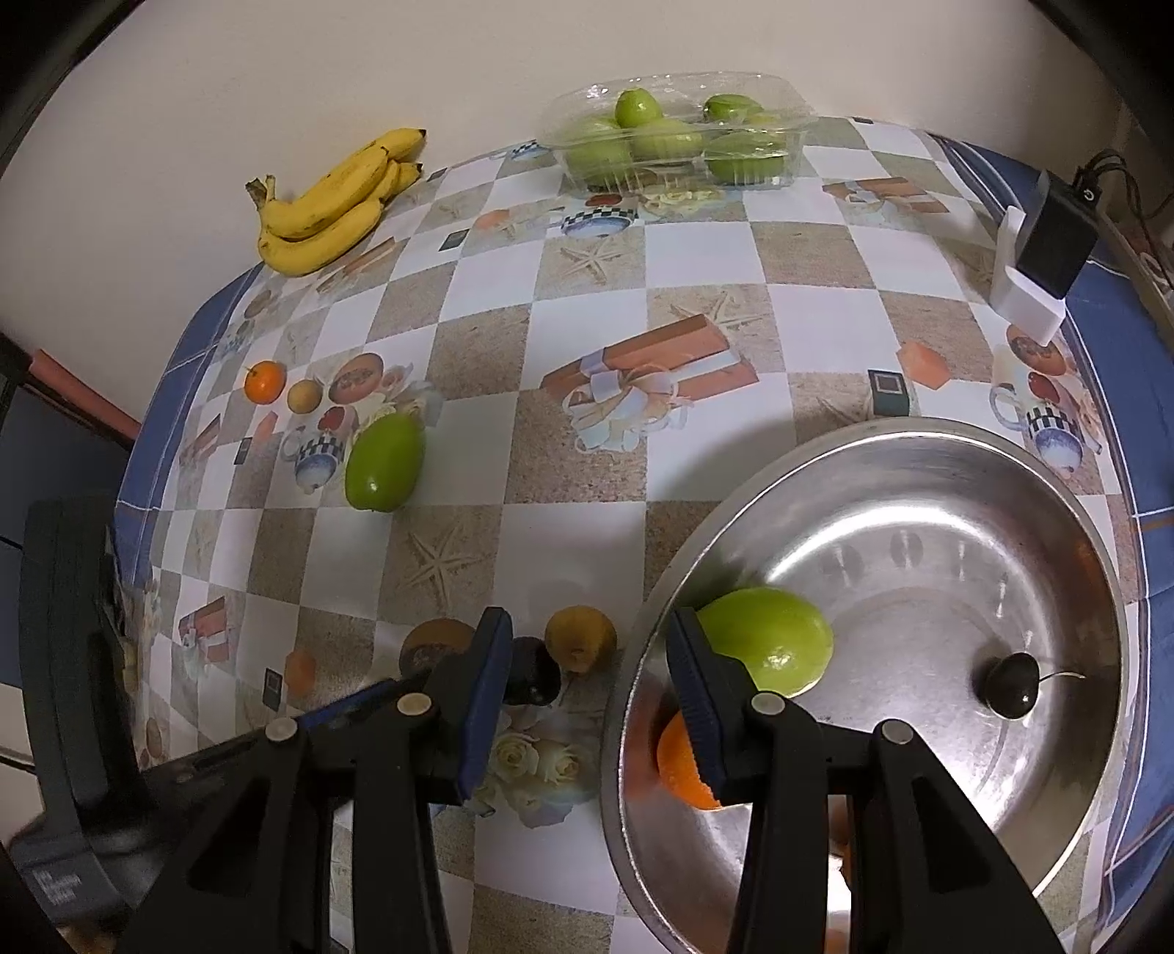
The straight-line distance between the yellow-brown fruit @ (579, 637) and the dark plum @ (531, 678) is 25 millimetres.
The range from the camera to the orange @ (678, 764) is 124 millimetres.
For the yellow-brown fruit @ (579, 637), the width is 26 millimetres.
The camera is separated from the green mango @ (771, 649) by 127 millimetres.
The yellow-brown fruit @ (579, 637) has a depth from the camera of 157 millimetres.
